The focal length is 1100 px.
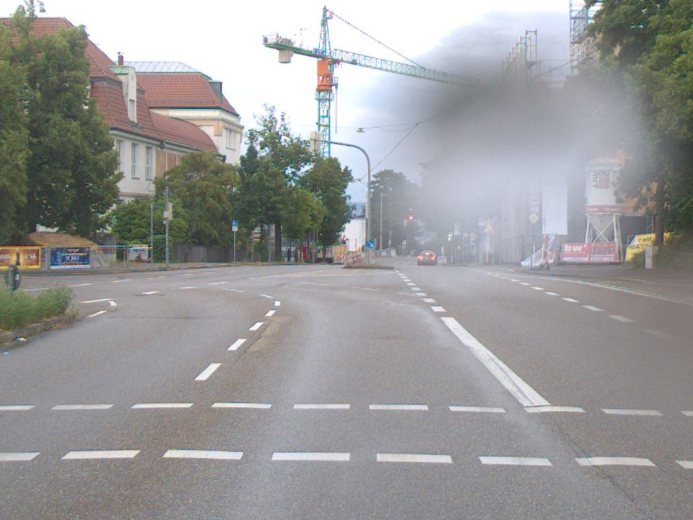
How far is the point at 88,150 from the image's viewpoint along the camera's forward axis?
196 feet

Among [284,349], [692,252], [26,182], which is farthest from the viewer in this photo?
[26,182]

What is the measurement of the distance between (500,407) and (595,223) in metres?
62.8

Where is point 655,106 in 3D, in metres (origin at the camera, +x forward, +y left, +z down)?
(39.52, -11.26, -5.32)

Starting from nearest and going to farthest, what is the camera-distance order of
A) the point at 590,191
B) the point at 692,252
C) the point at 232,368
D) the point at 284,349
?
the point at 232,368 < the point at 284,349 < the point at 692,252 < the point at 590,191

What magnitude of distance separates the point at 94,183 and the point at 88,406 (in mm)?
51470

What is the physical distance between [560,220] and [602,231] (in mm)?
2809

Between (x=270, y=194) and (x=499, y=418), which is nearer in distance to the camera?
(x=499, y=418)

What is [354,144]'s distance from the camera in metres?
54.1

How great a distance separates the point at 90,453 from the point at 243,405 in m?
2.32

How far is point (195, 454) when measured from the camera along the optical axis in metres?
7.55

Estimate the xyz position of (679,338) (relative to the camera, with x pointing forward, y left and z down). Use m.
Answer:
(17.04, -5.20, 1.17)

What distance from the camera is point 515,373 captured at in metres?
12.0

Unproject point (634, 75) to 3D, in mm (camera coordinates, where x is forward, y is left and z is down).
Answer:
(44061, -11717, -7160)

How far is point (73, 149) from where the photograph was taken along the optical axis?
191 ft

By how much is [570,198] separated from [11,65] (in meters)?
39.5

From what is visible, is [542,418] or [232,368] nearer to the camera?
[542,418]

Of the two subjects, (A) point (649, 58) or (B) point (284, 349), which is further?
(A) point (649, 58)

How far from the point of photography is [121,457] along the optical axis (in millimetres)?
7431

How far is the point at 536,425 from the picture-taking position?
8.94 metres

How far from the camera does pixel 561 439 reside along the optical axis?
8.24 metres

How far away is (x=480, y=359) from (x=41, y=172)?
5186cm

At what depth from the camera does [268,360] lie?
519 inches
